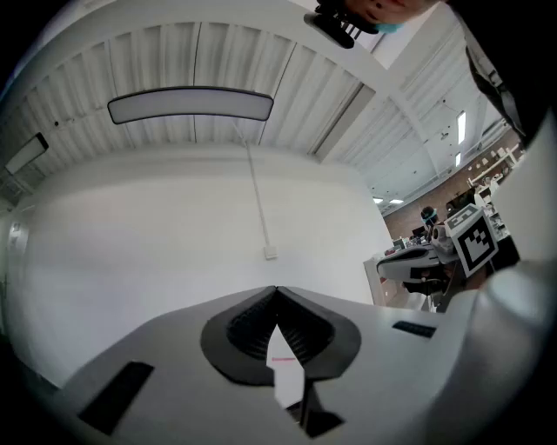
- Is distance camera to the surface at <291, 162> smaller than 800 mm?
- no
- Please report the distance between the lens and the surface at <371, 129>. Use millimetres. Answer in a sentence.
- I'd estimate 1370 mm.
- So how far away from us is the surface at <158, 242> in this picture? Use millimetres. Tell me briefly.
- About 699 mm.
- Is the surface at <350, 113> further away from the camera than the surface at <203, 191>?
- yes
